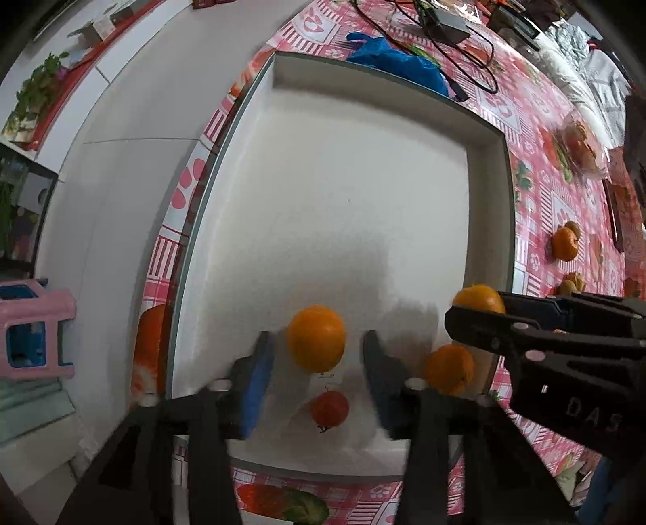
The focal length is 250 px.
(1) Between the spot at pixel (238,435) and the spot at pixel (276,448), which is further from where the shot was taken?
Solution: the spot at pixel (276,448)
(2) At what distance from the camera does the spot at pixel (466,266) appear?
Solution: 17.0 centimetres
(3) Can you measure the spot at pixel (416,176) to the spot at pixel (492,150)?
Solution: 9.3 centimetres
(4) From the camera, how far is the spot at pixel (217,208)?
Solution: 14.8 centimetres
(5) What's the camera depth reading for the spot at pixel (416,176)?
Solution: 17.2 centimetres
